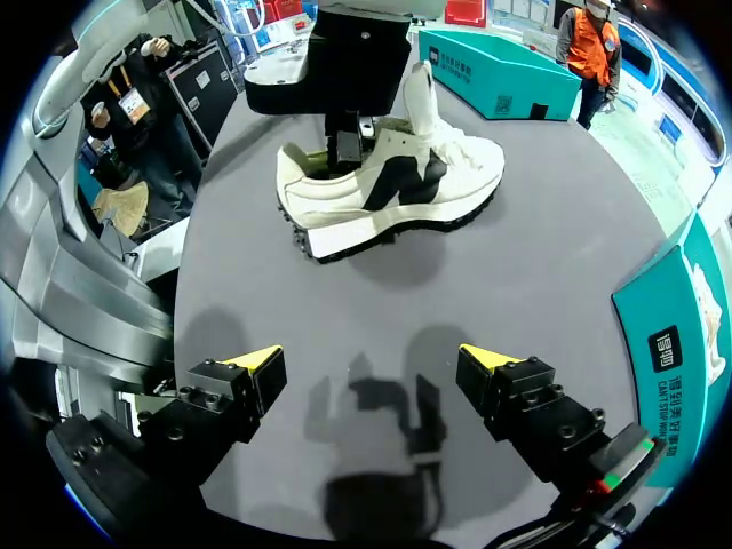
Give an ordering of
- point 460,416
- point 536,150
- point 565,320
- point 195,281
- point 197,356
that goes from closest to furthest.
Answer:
point 460,416 → point 565,320 → point 197,356 → point 195,281 → point 536,150

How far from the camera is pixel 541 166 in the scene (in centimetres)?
32.5

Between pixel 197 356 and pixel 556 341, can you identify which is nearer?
pixel 556 341

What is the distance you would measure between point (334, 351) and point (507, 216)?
0.27 meters

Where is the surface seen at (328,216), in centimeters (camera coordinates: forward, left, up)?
(23.4, 4.2, 4.6)

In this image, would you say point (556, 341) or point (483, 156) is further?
point (483, 156)

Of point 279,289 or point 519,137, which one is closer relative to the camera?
point 279,289

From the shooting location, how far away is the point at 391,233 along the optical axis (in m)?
0.29

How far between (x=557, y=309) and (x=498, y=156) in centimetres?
20.3

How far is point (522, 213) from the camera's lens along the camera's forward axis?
0.937 ft

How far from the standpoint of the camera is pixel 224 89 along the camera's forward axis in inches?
59.54

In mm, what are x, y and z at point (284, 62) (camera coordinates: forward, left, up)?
(128, 66, 153)

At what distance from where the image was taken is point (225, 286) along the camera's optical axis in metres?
0.29

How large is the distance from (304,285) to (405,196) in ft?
0.49

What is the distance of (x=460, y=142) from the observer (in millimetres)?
233

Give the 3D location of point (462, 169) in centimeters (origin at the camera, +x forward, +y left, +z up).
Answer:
(24.0, -10.1, 10.3)

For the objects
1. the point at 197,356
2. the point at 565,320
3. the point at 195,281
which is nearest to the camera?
the point at 565,320

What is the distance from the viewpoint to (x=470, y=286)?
25.0cm

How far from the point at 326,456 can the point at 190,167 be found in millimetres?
1395

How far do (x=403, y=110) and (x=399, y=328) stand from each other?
0.43 m

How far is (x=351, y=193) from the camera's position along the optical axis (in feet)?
0.74

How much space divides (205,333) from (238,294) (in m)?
0.07

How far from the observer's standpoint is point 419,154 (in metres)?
0.21
